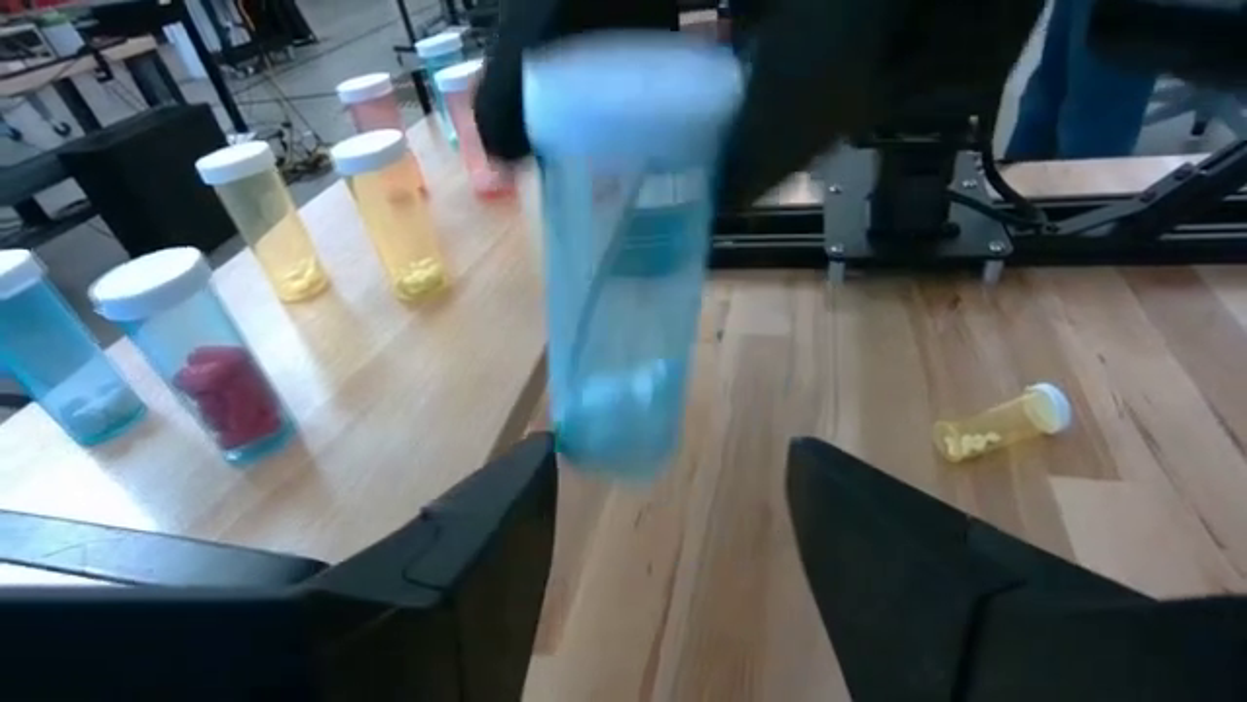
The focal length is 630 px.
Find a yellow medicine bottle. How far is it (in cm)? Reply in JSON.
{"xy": [375, 158], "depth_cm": 21.8}
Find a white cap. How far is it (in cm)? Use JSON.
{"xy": [152, 281], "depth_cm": 15.7}
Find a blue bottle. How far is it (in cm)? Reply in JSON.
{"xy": [630, 90], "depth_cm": 7.9}
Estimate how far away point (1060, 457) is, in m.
0.313
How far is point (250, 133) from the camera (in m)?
3.506
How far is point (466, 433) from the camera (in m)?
0.183
